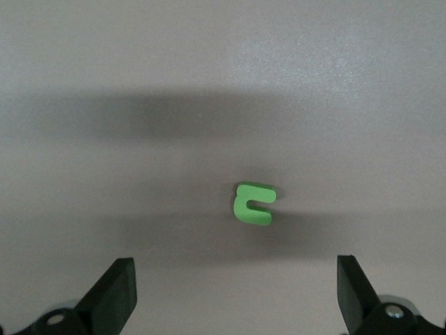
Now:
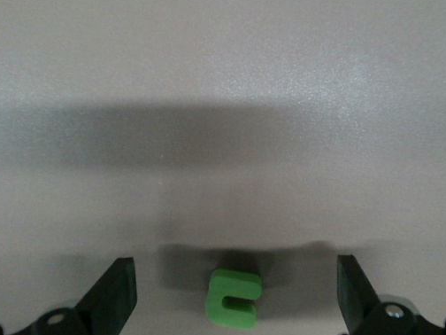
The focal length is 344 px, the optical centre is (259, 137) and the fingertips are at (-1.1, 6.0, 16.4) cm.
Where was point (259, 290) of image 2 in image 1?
[274, 195]
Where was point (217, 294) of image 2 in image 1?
[242, 198]
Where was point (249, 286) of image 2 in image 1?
[267, 193]
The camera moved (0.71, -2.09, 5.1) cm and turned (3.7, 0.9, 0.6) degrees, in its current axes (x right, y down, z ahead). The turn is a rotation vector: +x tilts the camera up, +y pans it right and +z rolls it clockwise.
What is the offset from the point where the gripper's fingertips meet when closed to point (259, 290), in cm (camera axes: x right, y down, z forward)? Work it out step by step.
Match in image 1: (274, 195)
Lens distortion: small
With the camera's turn undone = (274, 195) rotated by (-3.7, -0.9, -0.6) degrees = (269, 218)
Disparity in y = 218 − 290 = -72 px
Pixels from centre = 218 − 137 = 81 px
Depth = (focal length × move down − pixels from centre × move ahead) / disparity = (344 × (-2.09) − 81 × 5.1) / (-72) = (-718.96 − 413.1) / (-72) = -1132.06 / (-72) = 15.7 cm
Right of the camera = (x − centre x) × depth / focal length = (259 − 259) × 15.7 / 344 = 0.0 cm
Down from the camera = (y − centre y) × depth / focal length = (290 − 137) × 15.7 / 344 = 7.0 cm
Offset = (right, down, depth) − fingertips = (0.0, 7.0, 15.7) − (-1.1, 6.0, 16.4) = (1.1, 1.0, -0.7) cm
If I closed now, would that point be between the fingertips? yes
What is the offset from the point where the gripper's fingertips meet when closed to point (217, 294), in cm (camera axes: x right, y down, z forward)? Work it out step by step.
Match in image 1: (242, 198)
Lens distortion: small
With the camera's turn undone = (242, 198) rotated by (-3.7, -0.9, -0.6) degrees = (237, 221)
Disparity in y = 221 − 294 = -73 px
Pixels from centre = 221 − 137 = 84 px
Depth = (focal length × move down − pixels from centre × move ahead) / disparity = (344 × (-2.09) − 84 × 5.1) / (-73) = (-718.96 − 428.4) / (-73) = -1147.36 / (-73) = 15.7 cm
Right of the camera = (x − centre x) × depth / focal length = (217 − 259) × 15.7 / 344 = -1.9 cm
Down from the camera = (y − centre y) × depth / focal length = (294 − 137) × 15.7 / 344 = 7.2 cm
Offset = (right, down, depth) − fingertips = (-1.9, 7.2, 15.7) − (-1.1, 6.0, 16.4) = (-0.8, 1.2, -0.7) cm
If I closed now, would that point be between the fingertips? maybe
